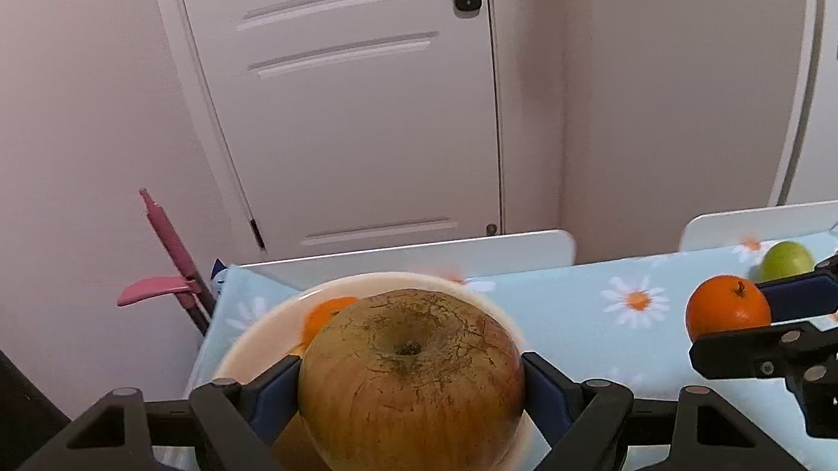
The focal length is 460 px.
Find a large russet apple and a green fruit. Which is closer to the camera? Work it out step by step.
Large russet apple: pixel (412, 385), depth ≈ 11.2 cm
Green fruit: pixel (788, 258), depth ≈ 26.5 cm
Compare the depths: 11.2 < 26.5
Closer to the camera: large russet apple
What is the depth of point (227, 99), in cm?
109.3
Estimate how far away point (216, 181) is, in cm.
123.6
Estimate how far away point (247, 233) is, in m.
1.361
